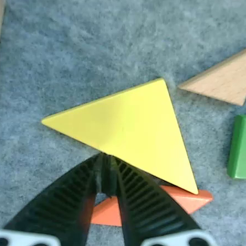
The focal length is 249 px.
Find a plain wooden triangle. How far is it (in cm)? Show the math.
Pixel: (228, 78)
Edges: (222, 61), (244, 102)
Apparent span = √((244 − 222)² + (102 − 61)²) = 47 px
Real span ≈ 2.4 cm
Distance from the camera = focal length × real span ÷ apparent span = 249 × 2.4 ÷ 47 = 12.7 cm
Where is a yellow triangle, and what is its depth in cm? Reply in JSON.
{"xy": [131, 128], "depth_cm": 13.2}
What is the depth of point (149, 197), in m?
0.094
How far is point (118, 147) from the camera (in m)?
0.134
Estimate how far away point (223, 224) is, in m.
0.155
